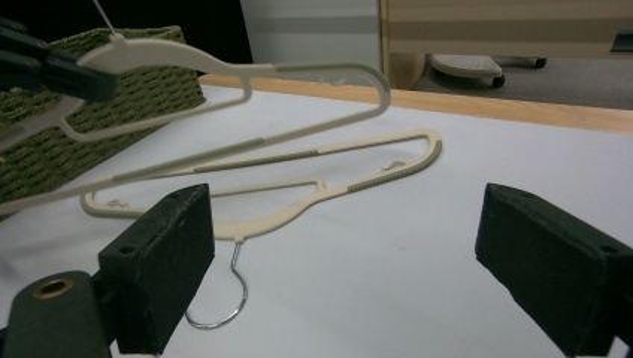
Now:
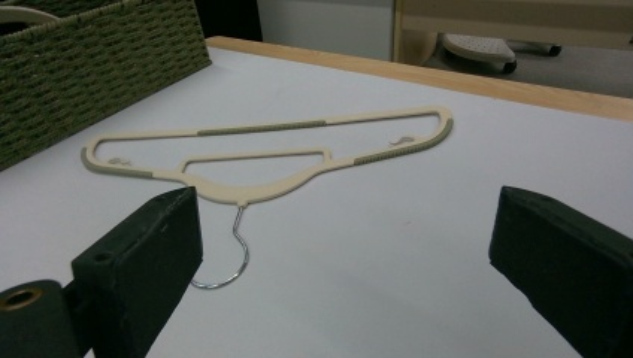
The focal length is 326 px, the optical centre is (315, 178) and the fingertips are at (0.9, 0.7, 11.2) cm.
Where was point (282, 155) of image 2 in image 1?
[277, 188]
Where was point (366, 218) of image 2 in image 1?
[362, 246]
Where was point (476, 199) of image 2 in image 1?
[469, 219]
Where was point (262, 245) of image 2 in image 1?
[260, 279]
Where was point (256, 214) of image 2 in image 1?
[253, 248]
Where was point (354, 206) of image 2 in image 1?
[350, 234]
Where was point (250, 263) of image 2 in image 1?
[249, 298]
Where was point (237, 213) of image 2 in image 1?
[234, 249]
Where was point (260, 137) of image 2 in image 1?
[255, 171]
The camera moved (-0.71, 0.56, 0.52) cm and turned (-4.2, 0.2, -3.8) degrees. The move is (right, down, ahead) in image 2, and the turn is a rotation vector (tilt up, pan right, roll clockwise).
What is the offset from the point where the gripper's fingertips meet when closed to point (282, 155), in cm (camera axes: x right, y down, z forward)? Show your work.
In image 1: (277, 188)
Lens distortion: small
Without the rotation = (277, 188) rotated by (4.2, -0.2, 3.8) degrees = (276, 162)
Parallax in y = 162 − 155 = 7 px, too small to triangulate
Depth by eye ≈ 33.0 cm
Right of the camera = (x − centre x) × depth ÷ focal length = (282 − 315) × 33.0 ÷ 326 = -3.3 cm
Down from the camera = (y − centre y) × depth ÷ focal length = (155 − 178) × 33.0 ÷ 326 = -2.3 cm
Offset = (right, down, depth) − fingertips = (-3.3, -2.3, 33.0) − (0.9, 0.7, 11.2) = (-4.2, -3.0, 21.8) cm
Would the fingertips close on that exact spot? no
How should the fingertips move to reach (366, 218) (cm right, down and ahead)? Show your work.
In image 1: (362, 246)
Lens distortion: small
Without the rotation = (362, 246) rotated by (4.2, -0.2, 3.8) degrees = (356, 224)
Parallax in x = 356 − 366 = -10 px
Pixels from centre = 356 − 315 = 41 px
Depth = (focal length × move right − pixels from centre × move ahead) ÷ parallax = (326 × (-0.71) − 41 × 0.52) ÷ (-10) = (-231.46 − 21.32) ÷ (-10) = -252.78 ÷ (-10) = 25.3 cm
Right of the camera = (x − centre x) × depth ÷ focal length = (366 − 315) × 25.3 ÷ 326 = 4.0 cm
Down from the camera = (y − centre y) × depth ÷ focal length = (218 − 178) × 25.3 ÷ 326 = 3.1 cm
Offset = (right, down, depth) − fingertips = (4.0, 3.1, 25.3) − (0.9, 0.7, 11.2) = (3.1, 2.4, 14.1) cm
Would the fingertips close on that exact spot? no
